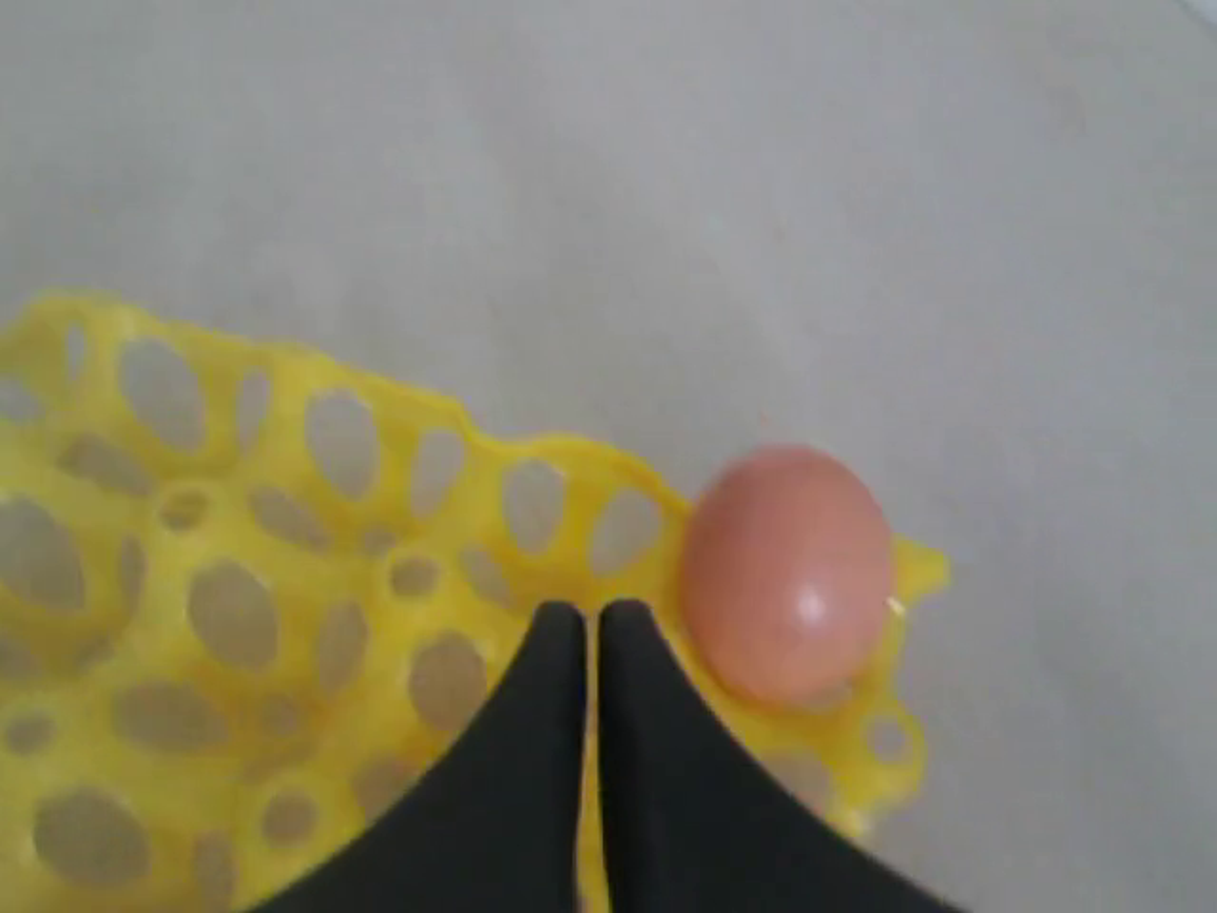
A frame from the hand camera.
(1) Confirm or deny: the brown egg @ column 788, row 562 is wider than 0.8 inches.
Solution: Yes.
